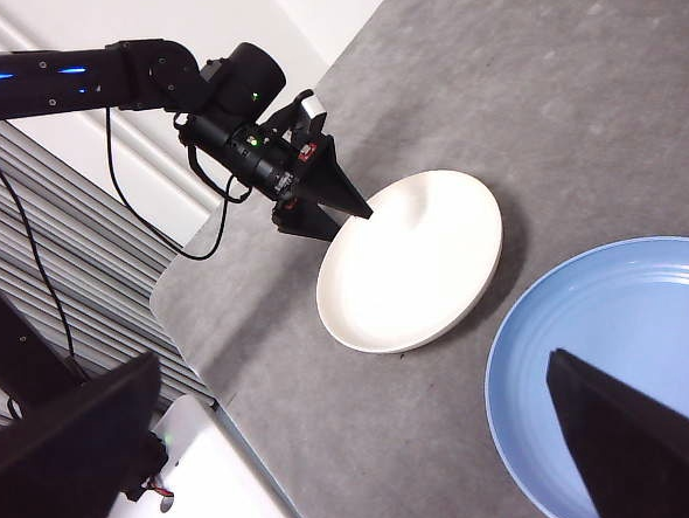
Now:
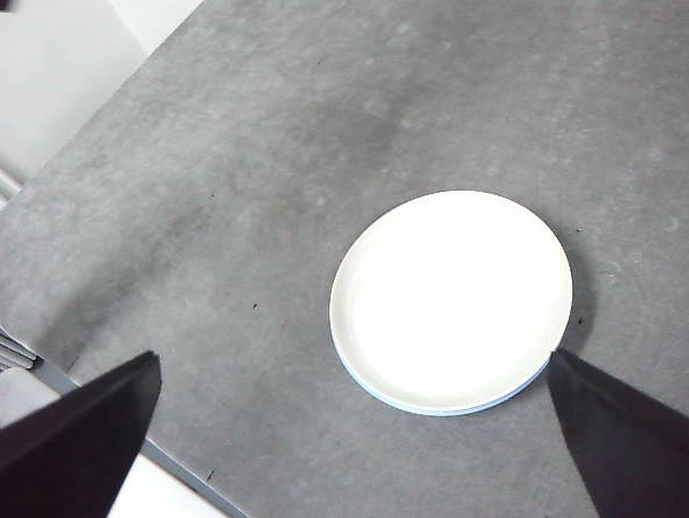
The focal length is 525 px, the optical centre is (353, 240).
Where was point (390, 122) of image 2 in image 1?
[575, 128]
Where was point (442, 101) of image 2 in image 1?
[647, 95]
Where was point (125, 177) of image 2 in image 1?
hidden
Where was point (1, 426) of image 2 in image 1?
[171, 453]
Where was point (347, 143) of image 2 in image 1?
[517, 158]
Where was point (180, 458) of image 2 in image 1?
out of view
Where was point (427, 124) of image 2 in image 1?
[626, 127]
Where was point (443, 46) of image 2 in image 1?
[649, 23]
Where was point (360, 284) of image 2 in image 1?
[526, 343]
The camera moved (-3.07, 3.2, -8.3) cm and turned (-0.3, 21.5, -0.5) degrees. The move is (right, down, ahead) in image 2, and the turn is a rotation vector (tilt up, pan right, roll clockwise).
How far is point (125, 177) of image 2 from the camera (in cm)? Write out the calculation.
In image 1: hidden, so can't triangulate
Depth by eye: about 70.6 cm
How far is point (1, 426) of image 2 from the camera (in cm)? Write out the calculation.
In image 1: (171, 453)
Lens distortion: small
Without the rotation = (171, 453) rotated by (0.3, -21.5, 0.5) degrees = (-99, 499)
Parallax in x = -99 - 1 = -100 px
Pixels from centre = -99 - 353 = -452 px
Depth = (focal length * move right - pixels from centre * move ahead) / parallax = (525 * (-3.07) - (-452) * (-8.3)) / (-100) = (-1611.75 - 3751.6) / (-100) = -5363.35 / (-100) = 53.6 cm
